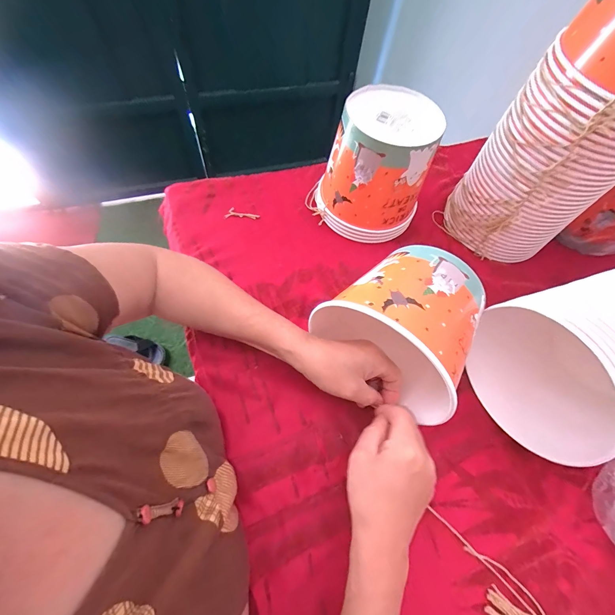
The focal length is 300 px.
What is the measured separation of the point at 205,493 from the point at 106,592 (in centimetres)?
9.3

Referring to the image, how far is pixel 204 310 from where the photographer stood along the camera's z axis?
0.33 metres

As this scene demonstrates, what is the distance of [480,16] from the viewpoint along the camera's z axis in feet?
3.21

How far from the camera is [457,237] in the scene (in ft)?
1.63

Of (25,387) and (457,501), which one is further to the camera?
(457,501)

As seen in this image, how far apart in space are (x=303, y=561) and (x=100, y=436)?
0.23m

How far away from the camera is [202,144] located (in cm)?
160.8

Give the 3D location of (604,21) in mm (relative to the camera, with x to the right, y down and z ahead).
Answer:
(287, -276, 286)

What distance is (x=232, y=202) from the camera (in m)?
0.49

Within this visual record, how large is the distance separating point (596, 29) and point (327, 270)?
0.37 metres

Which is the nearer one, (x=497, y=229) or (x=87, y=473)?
(x=87, y=473)

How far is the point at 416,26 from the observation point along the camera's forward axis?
3.382 ft

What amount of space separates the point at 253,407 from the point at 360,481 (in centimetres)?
14.8

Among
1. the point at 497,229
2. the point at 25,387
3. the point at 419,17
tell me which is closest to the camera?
the point at 25,387

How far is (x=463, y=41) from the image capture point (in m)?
1.03

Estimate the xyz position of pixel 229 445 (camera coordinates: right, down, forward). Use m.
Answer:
(-0.087, 0.155, 0.332)

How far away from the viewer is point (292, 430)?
0.35m

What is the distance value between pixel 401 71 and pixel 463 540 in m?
1.45

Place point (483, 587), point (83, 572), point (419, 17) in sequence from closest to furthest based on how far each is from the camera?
point (83, 572)
point (483, 587)
point (419, 17)

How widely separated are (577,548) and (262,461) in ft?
1.14

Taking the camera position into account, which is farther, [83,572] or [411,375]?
[411,375]

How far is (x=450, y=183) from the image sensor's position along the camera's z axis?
1.863ft

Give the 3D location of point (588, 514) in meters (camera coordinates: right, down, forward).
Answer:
(0.315, 0.232, 0.332)
